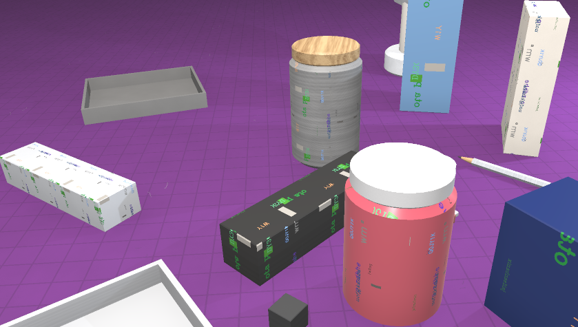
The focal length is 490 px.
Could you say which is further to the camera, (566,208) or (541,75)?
(541,75)

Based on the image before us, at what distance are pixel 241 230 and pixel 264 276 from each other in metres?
0.042

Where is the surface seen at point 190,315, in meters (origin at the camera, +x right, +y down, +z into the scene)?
(-0.073, 0.112, 0.362)

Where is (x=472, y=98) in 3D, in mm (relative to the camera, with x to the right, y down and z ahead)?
(286, -101, 763)

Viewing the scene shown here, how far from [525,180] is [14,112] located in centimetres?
73.6

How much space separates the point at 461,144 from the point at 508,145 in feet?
0.183

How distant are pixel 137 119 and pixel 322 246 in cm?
40.8

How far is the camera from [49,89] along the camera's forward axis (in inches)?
34.26

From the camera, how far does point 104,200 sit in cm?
47.0

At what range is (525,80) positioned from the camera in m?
0.552

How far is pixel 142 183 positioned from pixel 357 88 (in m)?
0.266

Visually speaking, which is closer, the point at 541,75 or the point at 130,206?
the point at 130,206

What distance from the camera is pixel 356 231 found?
1.106 feet

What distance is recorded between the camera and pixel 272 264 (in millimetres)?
408

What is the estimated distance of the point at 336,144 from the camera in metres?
0.558

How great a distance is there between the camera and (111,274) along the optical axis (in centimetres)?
42.5

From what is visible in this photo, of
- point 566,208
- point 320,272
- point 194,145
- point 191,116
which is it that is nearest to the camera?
point 566,208

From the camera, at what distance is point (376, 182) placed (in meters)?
0.315

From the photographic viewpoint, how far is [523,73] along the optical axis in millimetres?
549

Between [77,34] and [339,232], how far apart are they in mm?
1051

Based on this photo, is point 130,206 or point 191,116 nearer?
point 130,206

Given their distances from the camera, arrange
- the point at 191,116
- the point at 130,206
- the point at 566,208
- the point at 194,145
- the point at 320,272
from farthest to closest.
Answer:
the point at 191,116
the point at 194,145
the point at 130,206
the point at 320,272
the point at 566,208

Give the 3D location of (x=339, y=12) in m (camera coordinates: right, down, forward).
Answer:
(0.141, -0.423, 1.377)
